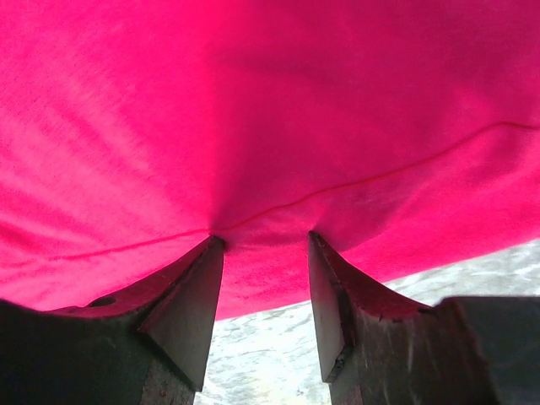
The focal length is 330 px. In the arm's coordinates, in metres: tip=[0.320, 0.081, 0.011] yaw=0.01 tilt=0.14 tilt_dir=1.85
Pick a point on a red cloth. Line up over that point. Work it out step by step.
Red cloth: pixel (372, 124)
Going straight down, the gripper lands at: (265, 239)
Offset right in the picture ~ 0.040 m
Offset up in the picture ~ 0.055 m
Picture right, in the arm's axes = (cos(yaw), sin(yaw)) = (cos(0.01), sin(0.01)) = (1.000, 0.010)
Picture up, in the arm's axes = (-sin(yaw), cos(yaw)) = (-0.010, 1.000)
Move = offset right * picture right + offset up * picture up = 0.040 * (1.000, 0.010) + 0.055 * (-0.010, 1.000) = (0.039, 0.055) m
Target = tip + move = (0.320, 0.081) + (0.039, 0.055) = (0.359, 0.136) m
Length of the move = sqrt(0.039**2 + 0.055**2) = 0.067 m
Lined up to begin with (within 0.02 m)? 0.067 >= 0.02, so no
